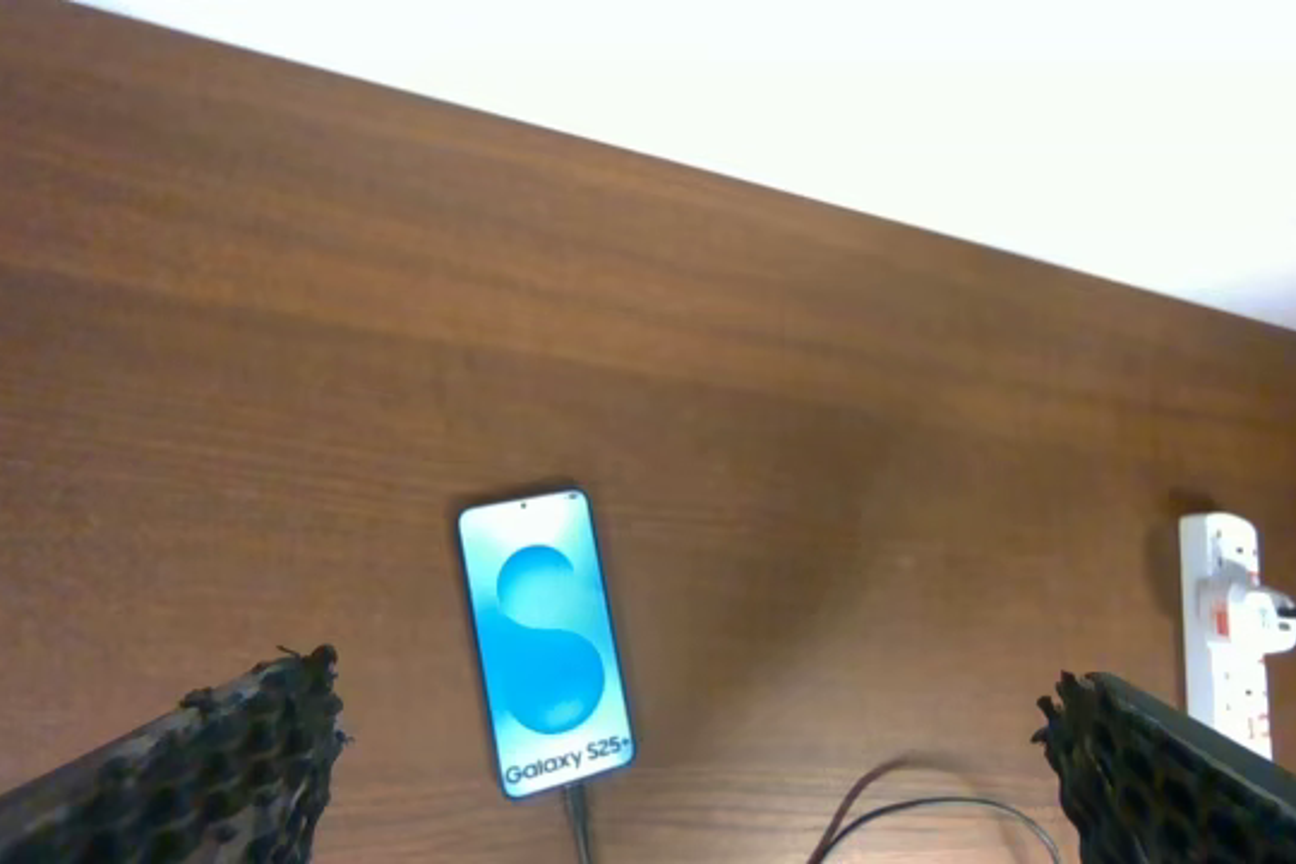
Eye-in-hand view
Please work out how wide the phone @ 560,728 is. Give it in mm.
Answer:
73 mm
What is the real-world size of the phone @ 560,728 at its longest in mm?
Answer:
158 mm
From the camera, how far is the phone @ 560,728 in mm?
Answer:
424 mm
